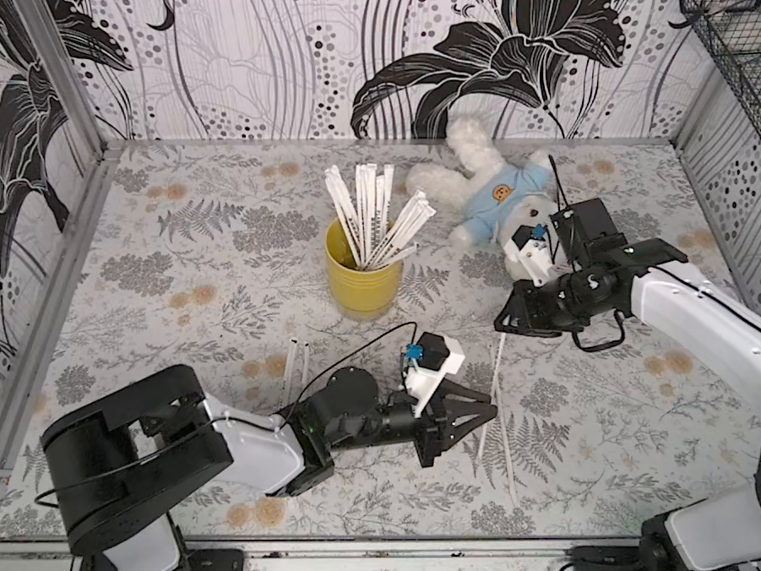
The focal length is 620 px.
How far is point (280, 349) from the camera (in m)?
0.962
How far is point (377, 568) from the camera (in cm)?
76.5
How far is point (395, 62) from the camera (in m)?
1.137
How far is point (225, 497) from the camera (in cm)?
82.3
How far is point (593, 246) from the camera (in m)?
0.702
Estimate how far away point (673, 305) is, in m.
0.573
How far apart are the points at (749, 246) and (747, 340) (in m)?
0.679
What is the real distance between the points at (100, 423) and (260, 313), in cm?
51.7
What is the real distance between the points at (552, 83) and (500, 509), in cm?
75.5
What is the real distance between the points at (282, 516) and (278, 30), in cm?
76.6
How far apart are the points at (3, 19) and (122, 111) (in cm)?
28.7
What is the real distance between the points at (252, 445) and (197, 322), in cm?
46.5
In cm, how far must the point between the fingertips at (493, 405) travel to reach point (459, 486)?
15.7
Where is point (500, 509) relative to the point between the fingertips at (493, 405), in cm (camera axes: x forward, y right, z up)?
5.6, 2.1, -15.5
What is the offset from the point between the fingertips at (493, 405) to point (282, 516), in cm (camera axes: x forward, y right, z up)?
5.6, -26.4, -16.4
